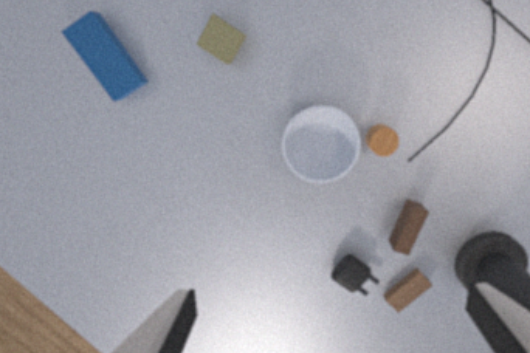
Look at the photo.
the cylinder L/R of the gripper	Right.
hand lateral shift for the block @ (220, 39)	Left by 0.091m.
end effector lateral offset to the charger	Right by 0.052m.
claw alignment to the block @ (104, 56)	Left by 0.214m, up by 0.093m.
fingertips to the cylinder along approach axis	0.299m.
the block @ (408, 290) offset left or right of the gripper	Right by 0.128m.
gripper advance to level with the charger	0.305m.
